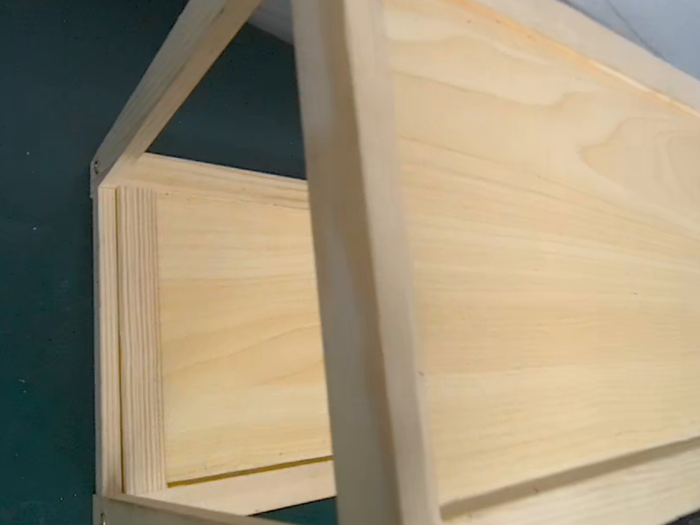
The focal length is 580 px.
Now find how far the surface at 573,374 is from the surface at 542,470. In centimeters, please. -> 3
Find the difference in distance from the camera, the surface at 96,85 versus the surface at 542,470. In centimeters, please. -> 18
How far back from the lens is the surface at 452,319 in centimeters? -> 15
Could you tell me how far apart the surface at 96,85 and the surface at 434,64 really are in centimeters? -> 24
How far away from the viewer does the surface at 39,436 sit in centimeters? -> 28
What is the range offset of the surface at 300,343 behind the surface at 573,374 in centimeters? -> 17
